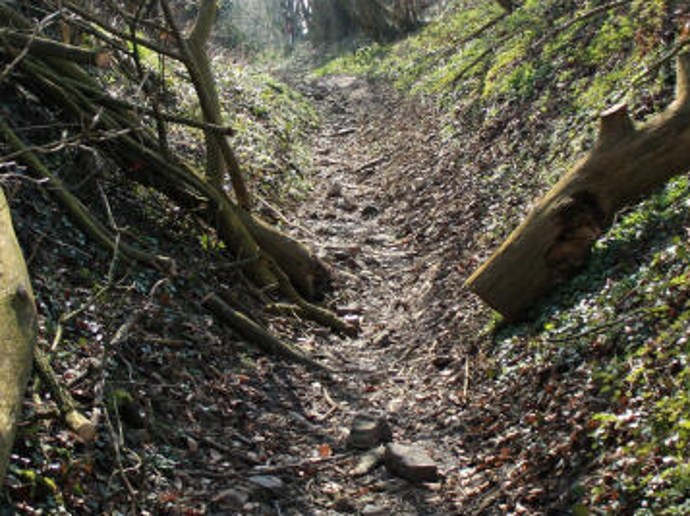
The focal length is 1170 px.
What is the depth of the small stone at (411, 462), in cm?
628.1
